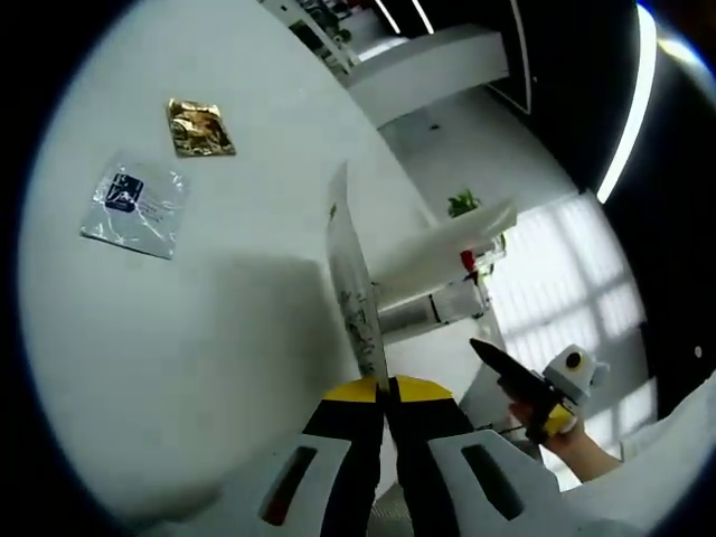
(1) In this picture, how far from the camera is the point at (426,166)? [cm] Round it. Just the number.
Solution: 271
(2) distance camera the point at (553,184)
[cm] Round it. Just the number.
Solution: 202
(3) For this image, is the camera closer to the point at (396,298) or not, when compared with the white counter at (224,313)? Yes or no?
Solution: No.
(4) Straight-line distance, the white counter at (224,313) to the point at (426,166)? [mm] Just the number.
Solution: 3021
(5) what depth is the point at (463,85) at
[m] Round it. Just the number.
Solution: 2.01
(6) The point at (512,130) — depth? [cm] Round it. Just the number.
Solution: 231
